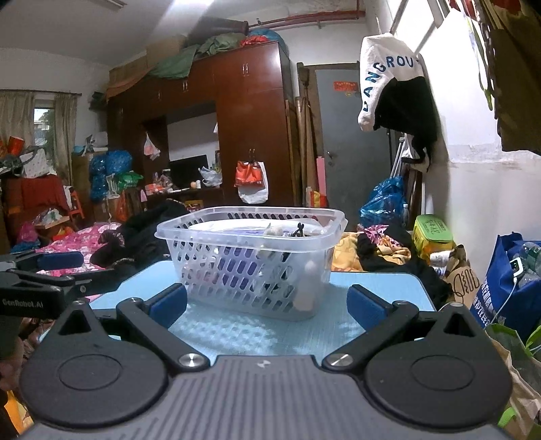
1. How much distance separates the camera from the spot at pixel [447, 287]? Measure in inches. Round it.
Approx. 31 inches
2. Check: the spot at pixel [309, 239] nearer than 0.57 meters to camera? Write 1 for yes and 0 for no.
1
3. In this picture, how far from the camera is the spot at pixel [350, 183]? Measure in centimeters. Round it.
Approx. 261 centimeters
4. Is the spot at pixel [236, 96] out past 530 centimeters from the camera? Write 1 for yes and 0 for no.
0
